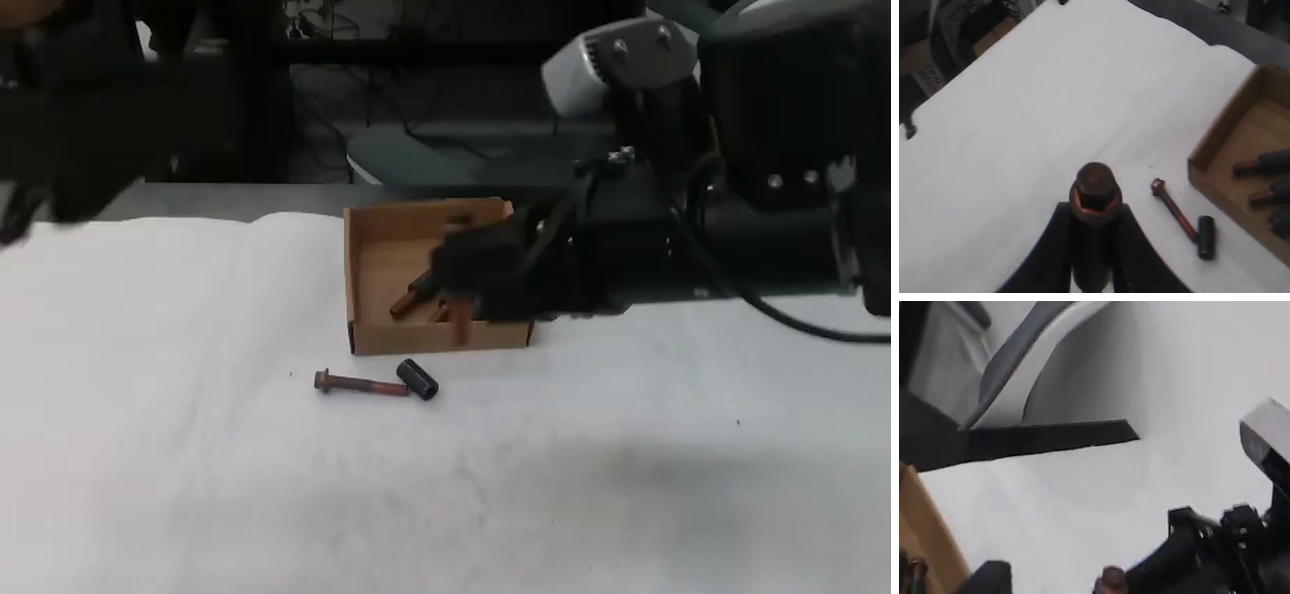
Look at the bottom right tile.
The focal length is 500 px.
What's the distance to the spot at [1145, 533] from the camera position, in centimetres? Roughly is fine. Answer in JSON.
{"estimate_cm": 67}
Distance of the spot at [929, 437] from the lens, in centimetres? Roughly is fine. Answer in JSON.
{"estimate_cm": 63}
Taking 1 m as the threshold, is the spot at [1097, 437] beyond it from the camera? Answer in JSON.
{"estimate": false}
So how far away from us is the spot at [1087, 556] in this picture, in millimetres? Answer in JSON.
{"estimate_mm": 591}
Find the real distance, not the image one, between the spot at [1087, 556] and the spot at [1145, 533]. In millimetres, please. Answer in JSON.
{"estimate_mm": 110}
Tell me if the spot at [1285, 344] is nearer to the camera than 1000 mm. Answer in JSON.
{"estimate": true}
